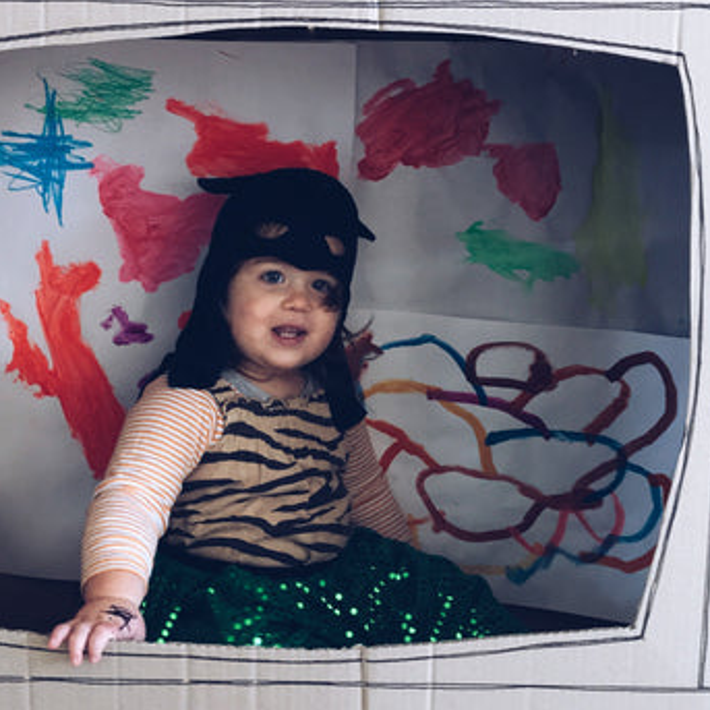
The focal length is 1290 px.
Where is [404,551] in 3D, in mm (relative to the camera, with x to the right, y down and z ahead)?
(42, 166, 1087)

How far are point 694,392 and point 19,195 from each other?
59 centimetres

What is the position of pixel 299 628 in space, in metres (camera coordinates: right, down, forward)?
(-0.04, 0.20, 0.95)

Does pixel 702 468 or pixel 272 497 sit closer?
pixel 702 468

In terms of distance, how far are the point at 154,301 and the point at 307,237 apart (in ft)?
0.56

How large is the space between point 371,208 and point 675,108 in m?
0.27

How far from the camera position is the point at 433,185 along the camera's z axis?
44.7 inches

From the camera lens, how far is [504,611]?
3.51ft

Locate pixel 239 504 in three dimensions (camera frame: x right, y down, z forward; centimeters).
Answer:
(-9, 12, 105)

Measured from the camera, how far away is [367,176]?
44.6 inches

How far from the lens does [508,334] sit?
116 centimetres

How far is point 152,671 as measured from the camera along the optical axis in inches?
32.8

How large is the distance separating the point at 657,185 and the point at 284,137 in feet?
1.04

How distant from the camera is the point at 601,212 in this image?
1111 mm

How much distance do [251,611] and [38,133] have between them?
444mm

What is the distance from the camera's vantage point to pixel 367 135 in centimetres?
112

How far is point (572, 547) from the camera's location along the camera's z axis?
116 cm

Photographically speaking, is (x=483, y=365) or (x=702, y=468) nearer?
(x=702, y=468)

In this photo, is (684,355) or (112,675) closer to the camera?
(112,675)

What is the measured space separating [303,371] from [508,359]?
0.62ft

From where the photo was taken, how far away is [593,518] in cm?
116
